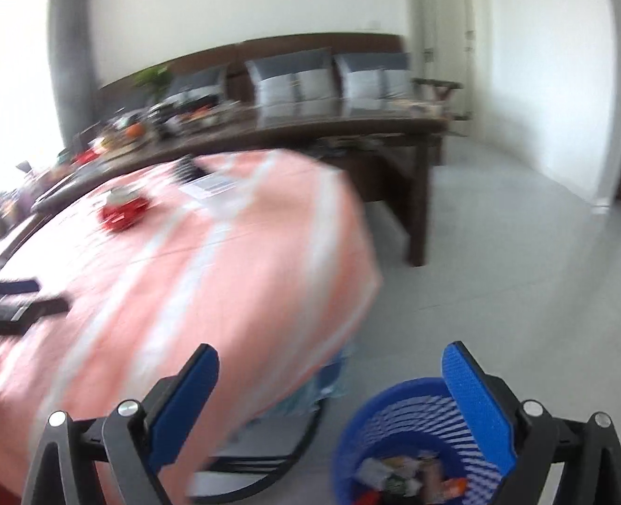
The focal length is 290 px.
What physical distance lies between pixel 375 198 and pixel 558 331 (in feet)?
2.740

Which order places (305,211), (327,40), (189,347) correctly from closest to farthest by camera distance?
(189,347), (305,211), (327,40)

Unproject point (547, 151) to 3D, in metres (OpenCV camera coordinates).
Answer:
(1.866, -0.855, 1.615)

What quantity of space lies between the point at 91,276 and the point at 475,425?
35.5cm

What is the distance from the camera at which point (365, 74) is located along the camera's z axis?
1782 mm

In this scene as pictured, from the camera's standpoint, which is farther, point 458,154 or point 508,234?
point 458,154

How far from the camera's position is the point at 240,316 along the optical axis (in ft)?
0.630

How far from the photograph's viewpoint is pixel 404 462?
385 mm

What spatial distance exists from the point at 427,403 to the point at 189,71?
2457mm

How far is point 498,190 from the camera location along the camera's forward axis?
1.447 meters

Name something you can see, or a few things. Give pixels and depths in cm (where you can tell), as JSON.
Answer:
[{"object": "white paper", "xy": [211, 184], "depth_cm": 34.1}, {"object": "long dark wooden table", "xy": [328, 133], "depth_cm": 65.9}, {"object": "blue mesh basket", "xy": [361, 433]}, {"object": "red wrapper", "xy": [123, 208], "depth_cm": 32.6}]

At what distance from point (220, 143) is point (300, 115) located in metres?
0.286

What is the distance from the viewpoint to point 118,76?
67.73 inches

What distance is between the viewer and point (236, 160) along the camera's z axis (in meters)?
0.521

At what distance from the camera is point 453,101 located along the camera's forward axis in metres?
2.433

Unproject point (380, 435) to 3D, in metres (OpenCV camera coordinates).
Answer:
(0.114, 0.306, 0.402)

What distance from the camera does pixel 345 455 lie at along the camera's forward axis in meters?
0.292

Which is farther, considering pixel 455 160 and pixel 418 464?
pixel 455 160
